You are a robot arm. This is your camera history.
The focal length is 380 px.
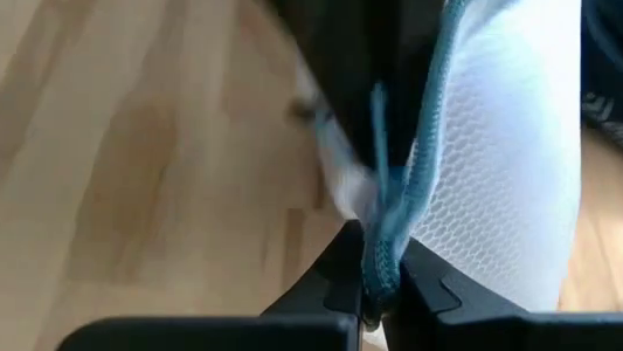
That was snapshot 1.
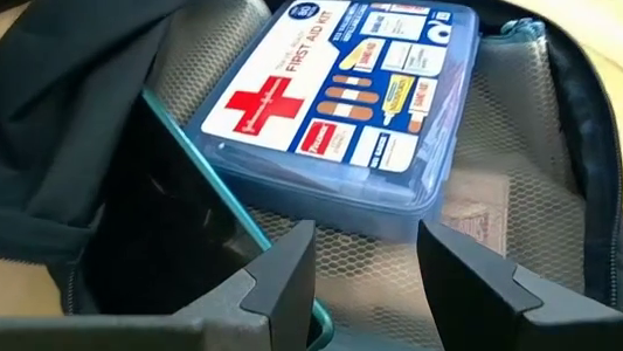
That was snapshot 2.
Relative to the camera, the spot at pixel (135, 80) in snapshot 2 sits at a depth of 18.1 cm.
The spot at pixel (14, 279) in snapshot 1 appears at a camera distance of 14.8 cm.
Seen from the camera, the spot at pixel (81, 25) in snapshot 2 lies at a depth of 17.8 cm.
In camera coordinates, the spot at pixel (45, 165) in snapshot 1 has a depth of 16.5 cm.
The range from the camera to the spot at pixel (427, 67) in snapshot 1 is 8.5 cm.
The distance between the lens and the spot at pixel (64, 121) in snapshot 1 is 17.3 cm.
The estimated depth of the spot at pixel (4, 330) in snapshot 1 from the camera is 14.2 cm.
